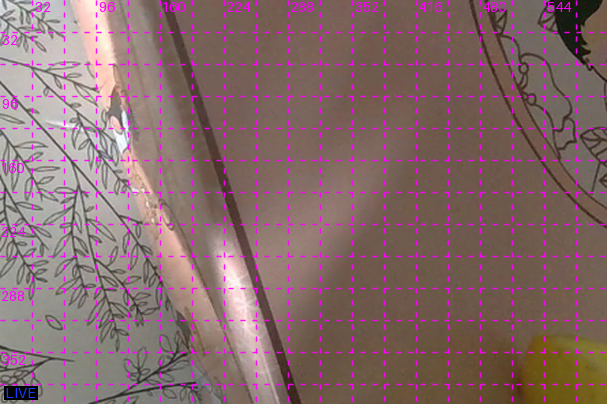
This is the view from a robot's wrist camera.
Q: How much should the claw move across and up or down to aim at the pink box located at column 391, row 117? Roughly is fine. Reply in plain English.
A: Approximately 2 cm right and 4 cm up.
